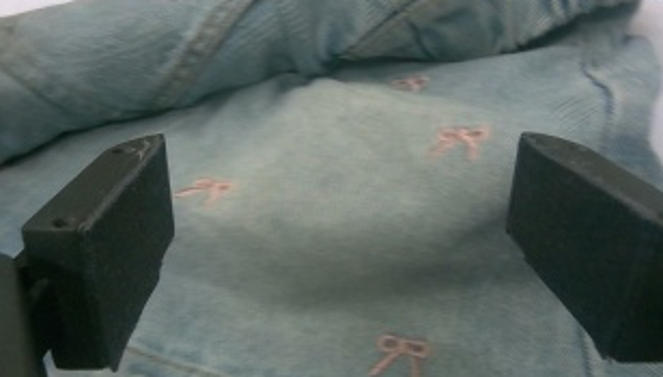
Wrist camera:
What distance separates point (192,332) from the camera?
1) 0.016 metres
2) 0.156 metres
3) 0.034 metres
4) 0.073 metres
Answer:
2) 0.156 metres
What depth would a depth sensor at the camera report for point (283,356)?
1) 0.148 metres
2) 0.093 metres
Answer:
1) 0.148 metres
Can you tell me which is farther away, point (229,194) or point (603,24)?
1) point (603,24)
2) point (229,194)
Answer:
1) point (603,24)
Report the depth value at point (603,91).
1) 0.287 metres
2) 0.172 metres
3) 0.103 metres
Answer:
2) 0.172 metres
What is the depth value of point (560,311)?
1) 0.147 metres
2) 0.096 metres
Answer:
1) 0.147 metres
Work out how far point (560,119) is from the camera's viewpoint.
1) 0.099 metres
2) 0.164 metres
Answer:
2) 0.164 metres
